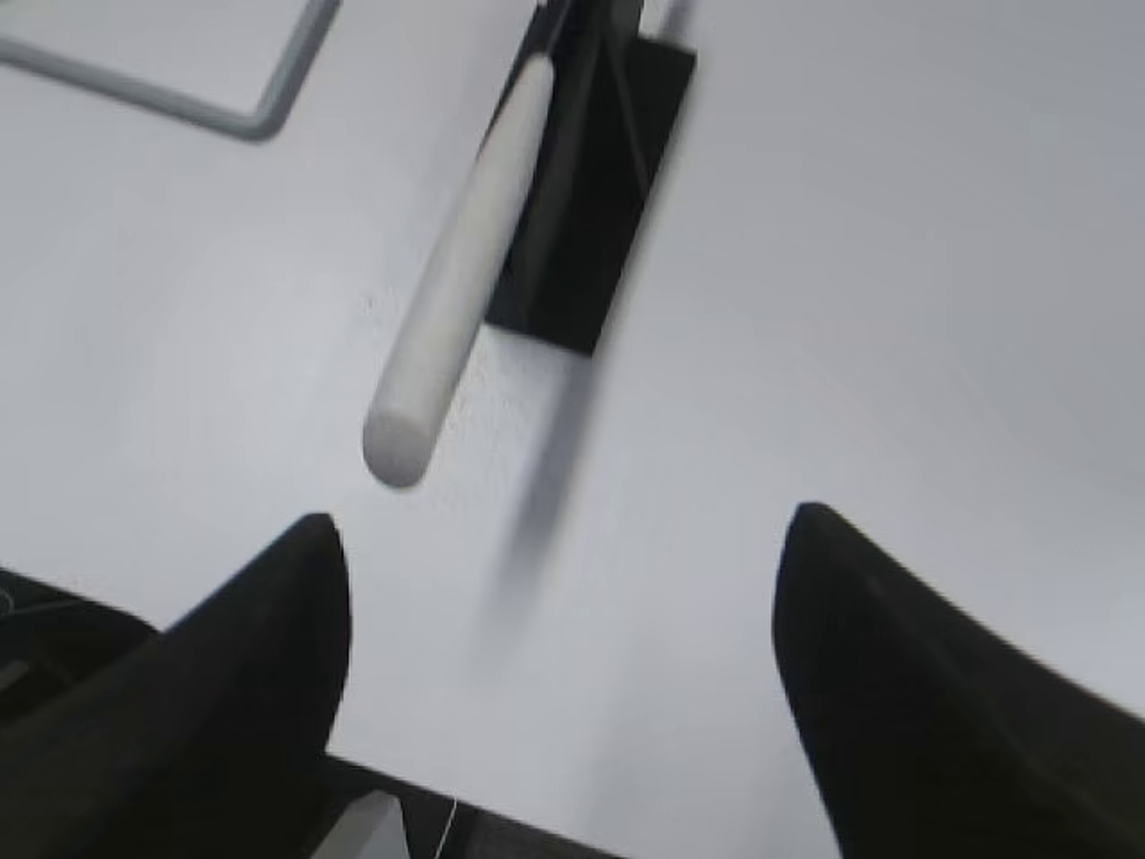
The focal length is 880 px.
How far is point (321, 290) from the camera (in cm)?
37.7
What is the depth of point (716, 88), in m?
0.405
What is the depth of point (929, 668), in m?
0.080
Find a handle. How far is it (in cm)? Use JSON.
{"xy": [442, 317], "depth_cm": 22.3}
